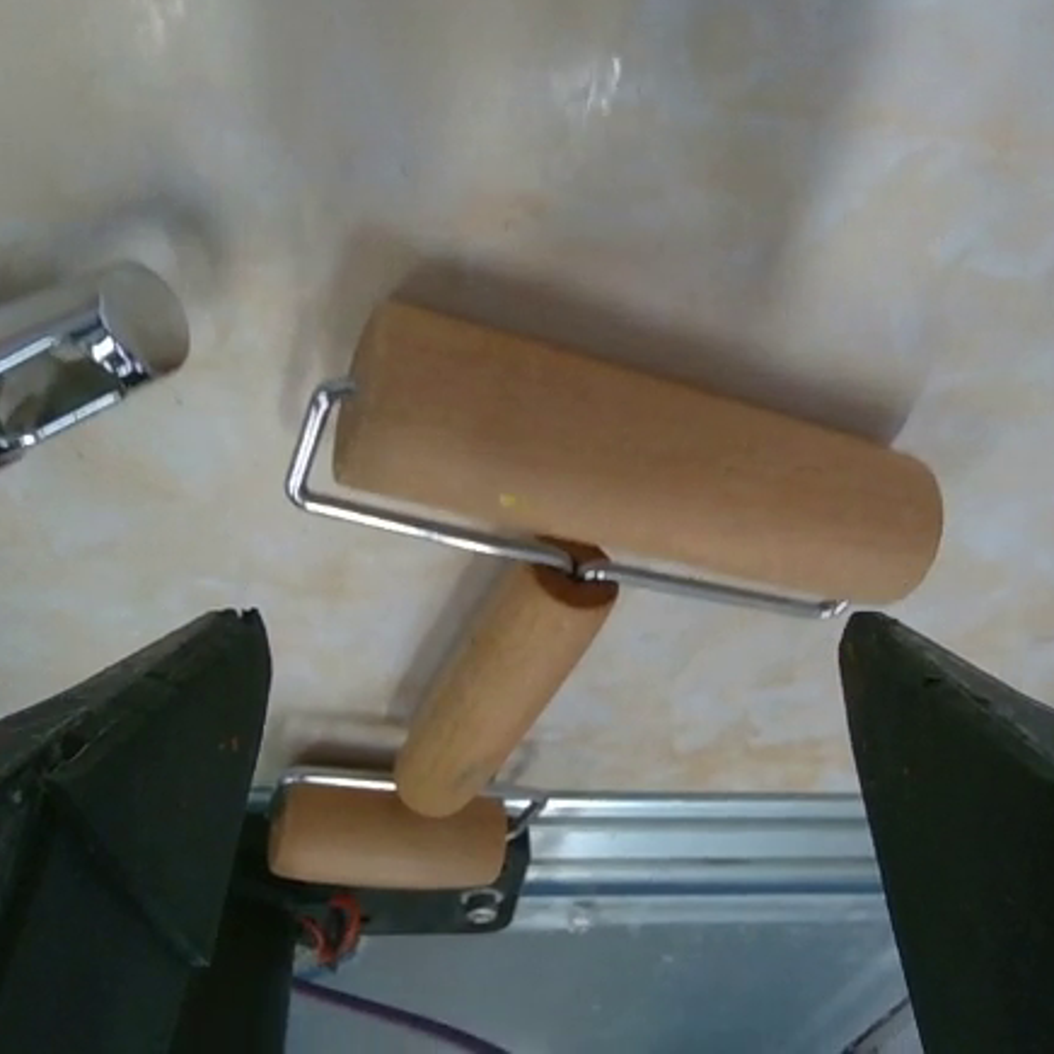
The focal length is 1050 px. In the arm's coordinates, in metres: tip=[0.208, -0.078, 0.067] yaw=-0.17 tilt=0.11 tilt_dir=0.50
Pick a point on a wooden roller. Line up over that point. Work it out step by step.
Wooden roller: at (506, 431)
Spot straight below the gripper: (533, 489)
Error right in the image: about -0.004 m
Error up in the image: about 0.010 m
Image right, in the arm's axes = (cos(yaw), sin(yaw)) = (cos(-0.17), sin(-0.17)) = (0.986, -0.169)
Image up, in the arm's axes = (-sin(yaw), cos(yaw)) = (0.169, 0.986)
Move = error right * image right + error up * image up = -0.004 * (0.986, -0.169) + 0.010 * (0.169, 0.986) = (-0.002, 0.011) m
Goal = tip + move = (0.208, -0.078) + (-0.002, 0.011) = (0.206, -0.067) m
Length of the move = sqrt((-0.002)^2 + 0.011^2) = 0.011 m
Lined up before moving (within 0.02 m)? 0.011 < 0.02, so yes
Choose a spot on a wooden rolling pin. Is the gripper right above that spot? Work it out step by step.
Wooden rolling pin: at (540, 617)
Spot straight below the gripper: (533, 489)
Error right in the image: about 0.001 m
Error up in the image: about -0.043 m
Image right, in the arm's axes = (cos(yaw), sin(yaw)) = (cos(-0.17), sin(-0.17)) = (0.986, -0.169)
Image up, in the arm's axes = (-sin(yaw), cos(yaw)) = (0.169, 0.986)
Move = error right * image right + error up * image up = 0.001 * (0.986, -0.169) + (-0.043) * (0.169, 0.986) = (-0.006, -0.043) m
Goal = tip + move = (0.208, -0.078) + (-0.006, -0.043) = (0.202, -0.121) m
Length of the move = sqrt((-0.006)^2 + (-0.043)^2) = 0.043 m
Lined up (within 0.02 m)? 0.043 >= 0.02, so no
